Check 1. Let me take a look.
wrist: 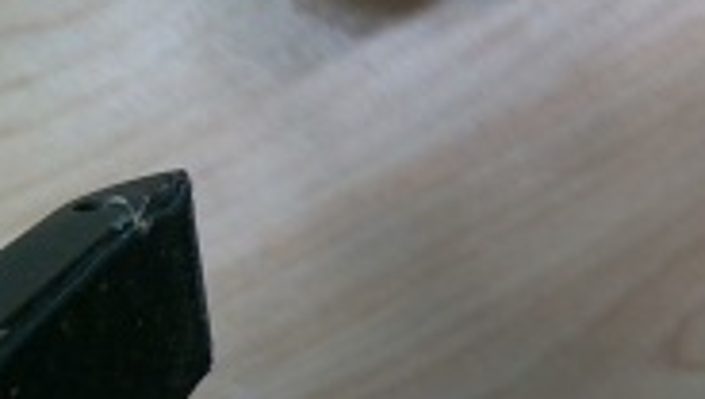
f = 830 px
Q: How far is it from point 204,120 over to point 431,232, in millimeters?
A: 40 mm
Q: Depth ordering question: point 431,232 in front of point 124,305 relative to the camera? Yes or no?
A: No
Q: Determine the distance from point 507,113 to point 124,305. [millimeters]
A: 65 mm
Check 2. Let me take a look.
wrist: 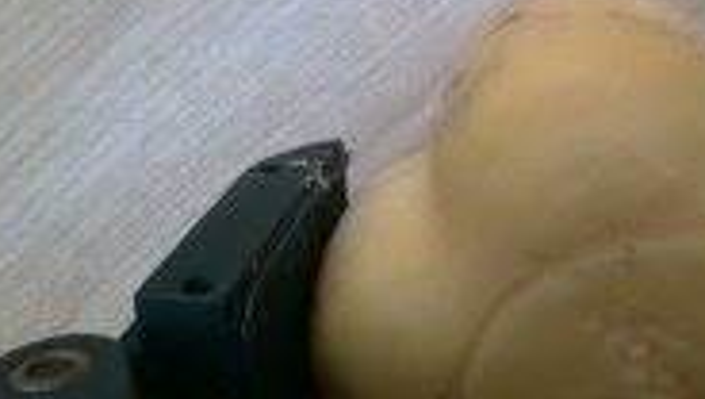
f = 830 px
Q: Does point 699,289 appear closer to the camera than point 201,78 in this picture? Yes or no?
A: Yes
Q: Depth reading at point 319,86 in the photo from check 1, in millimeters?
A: 131 mm
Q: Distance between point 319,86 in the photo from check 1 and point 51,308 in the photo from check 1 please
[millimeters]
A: 69 mm
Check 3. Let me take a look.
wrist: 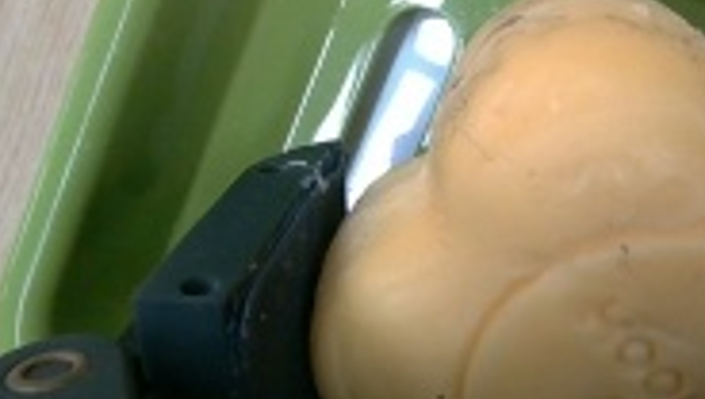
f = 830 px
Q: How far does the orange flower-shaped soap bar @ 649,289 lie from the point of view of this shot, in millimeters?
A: 57 mm
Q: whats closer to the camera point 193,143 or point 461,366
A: Point 461,366
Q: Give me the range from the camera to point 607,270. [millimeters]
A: 57 mm
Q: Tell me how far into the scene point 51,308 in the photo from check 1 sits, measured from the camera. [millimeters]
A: 70 mm
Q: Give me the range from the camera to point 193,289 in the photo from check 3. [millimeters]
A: 69 mm
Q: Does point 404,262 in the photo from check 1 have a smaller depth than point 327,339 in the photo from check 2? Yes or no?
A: No
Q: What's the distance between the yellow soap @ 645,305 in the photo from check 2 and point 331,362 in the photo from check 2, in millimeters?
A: 27 mm
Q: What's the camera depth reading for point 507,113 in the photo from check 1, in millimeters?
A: 123 mm
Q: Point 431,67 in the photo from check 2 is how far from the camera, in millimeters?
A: 124 mm
